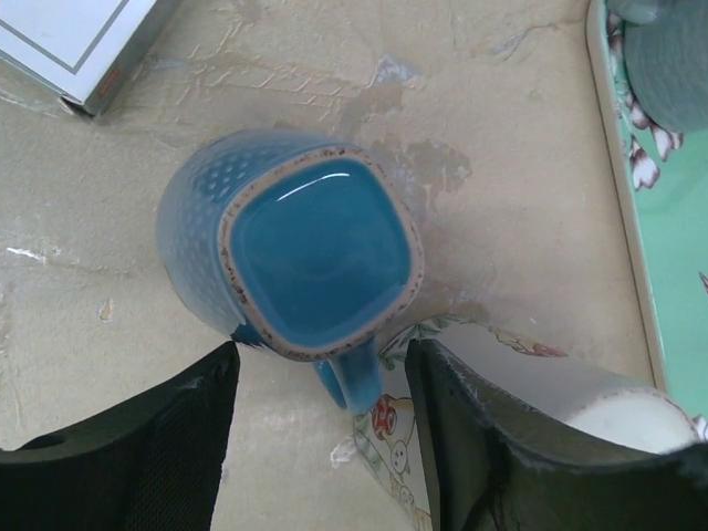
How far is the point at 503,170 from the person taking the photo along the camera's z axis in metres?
0.256

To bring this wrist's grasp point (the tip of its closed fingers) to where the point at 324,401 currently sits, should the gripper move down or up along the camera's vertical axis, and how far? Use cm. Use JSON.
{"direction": "down", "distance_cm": 4.1}

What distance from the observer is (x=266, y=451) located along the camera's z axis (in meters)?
0.227

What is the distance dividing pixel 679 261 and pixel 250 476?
0.294 m

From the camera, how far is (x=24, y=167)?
0.591ft

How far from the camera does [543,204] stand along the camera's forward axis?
10.56 inches

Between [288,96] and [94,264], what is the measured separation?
4.25 inches

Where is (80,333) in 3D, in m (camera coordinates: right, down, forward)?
(-0.111, 0.028, 0.193)

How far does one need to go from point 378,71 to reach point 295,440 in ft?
0.597

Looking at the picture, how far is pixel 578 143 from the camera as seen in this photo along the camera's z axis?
0.272 m

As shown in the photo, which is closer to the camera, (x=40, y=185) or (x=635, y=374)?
(x=40, y=185)

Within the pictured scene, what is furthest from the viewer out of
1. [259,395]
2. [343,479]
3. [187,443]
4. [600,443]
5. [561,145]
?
[561,145]

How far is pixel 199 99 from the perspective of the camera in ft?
0.652

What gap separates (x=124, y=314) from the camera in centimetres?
19.8

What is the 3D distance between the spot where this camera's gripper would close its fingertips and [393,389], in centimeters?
7.4

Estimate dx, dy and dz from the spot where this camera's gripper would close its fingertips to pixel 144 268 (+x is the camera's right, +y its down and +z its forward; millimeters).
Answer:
(-81, -25, 51)

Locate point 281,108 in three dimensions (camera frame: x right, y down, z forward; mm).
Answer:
(-32, -69, 211)

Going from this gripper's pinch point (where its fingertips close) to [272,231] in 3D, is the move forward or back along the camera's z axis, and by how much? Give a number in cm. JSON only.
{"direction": "back", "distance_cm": 3.6}

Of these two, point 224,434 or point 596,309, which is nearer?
point 224,434

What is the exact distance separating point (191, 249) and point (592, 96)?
25.0cm

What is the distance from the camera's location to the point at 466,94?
0.796 feet

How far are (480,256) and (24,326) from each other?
21.2 centimetres

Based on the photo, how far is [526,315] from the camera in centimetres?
27.3

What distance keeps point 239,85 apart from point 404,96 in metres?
0.078

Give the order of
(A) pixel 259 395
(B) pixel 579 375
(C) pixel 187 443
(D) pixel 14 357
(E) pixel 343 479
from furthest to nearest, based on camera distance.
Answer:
(E) pixel 343 479
(A) pixel 259 395
(D) pixel 14 357
(B) pixel 579 375
(C) pixel 187 443

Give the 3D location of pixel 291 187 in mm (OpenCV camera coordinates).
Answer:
(-15, -18, 113)
